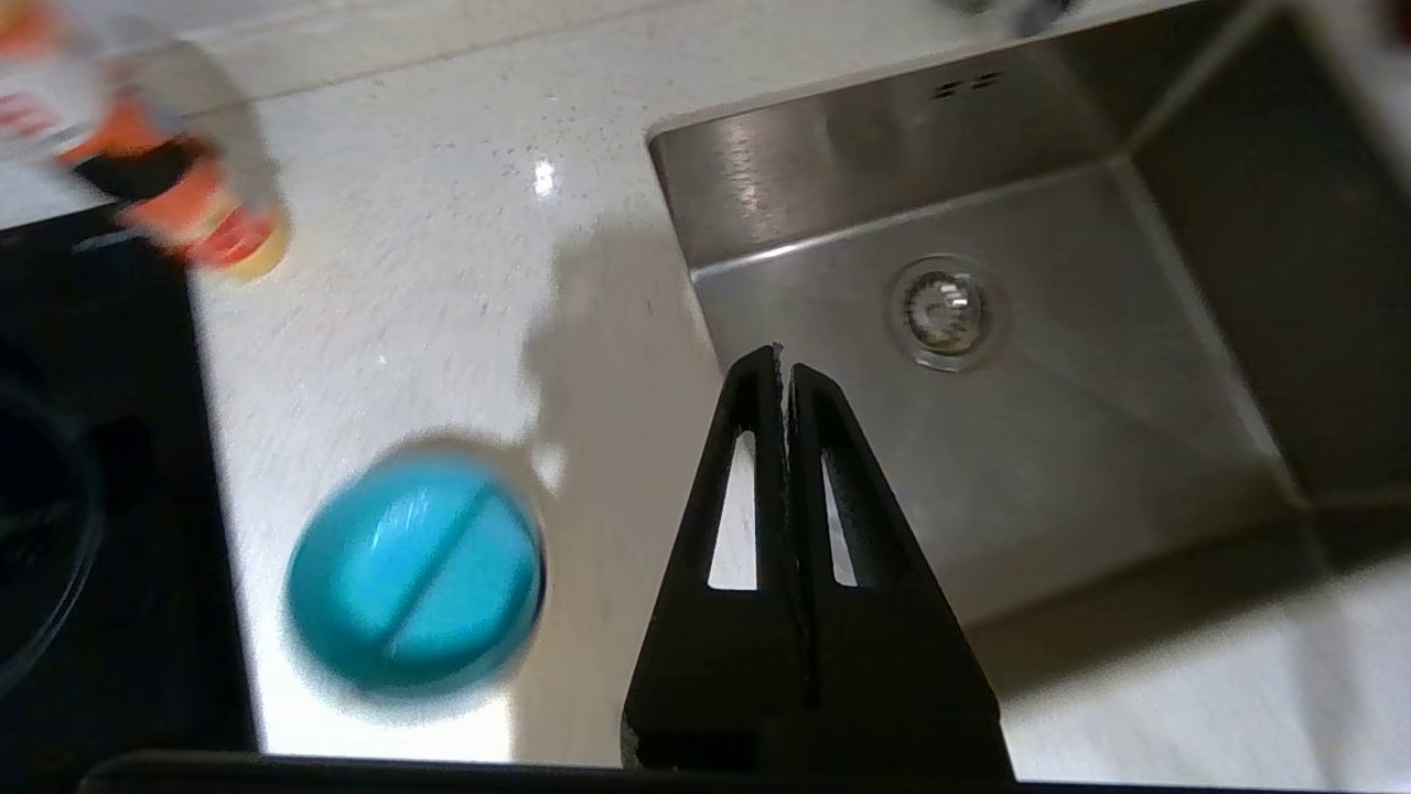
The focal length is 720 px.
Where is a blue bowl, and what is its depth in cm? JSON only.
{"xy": [418, 572], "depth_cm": 38.9}
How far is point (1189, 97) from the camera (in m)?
0.657
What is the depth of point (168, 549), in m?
0.397
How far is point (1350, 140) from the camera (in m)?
0.535
